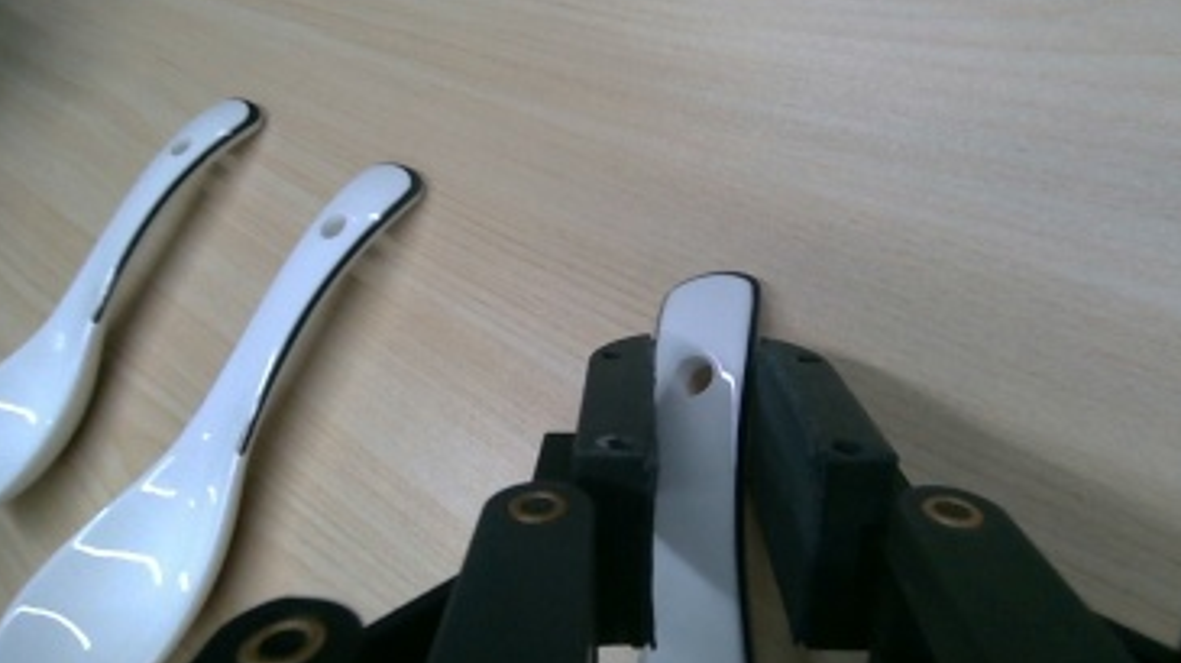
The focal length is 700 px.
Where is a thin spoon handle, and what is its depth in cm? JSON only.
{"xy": [218, 130], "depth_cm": 18.2}
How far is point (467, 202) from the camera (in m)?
0.15
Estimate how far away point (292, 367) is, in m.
0.16
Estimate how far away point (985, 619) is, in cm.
5.3
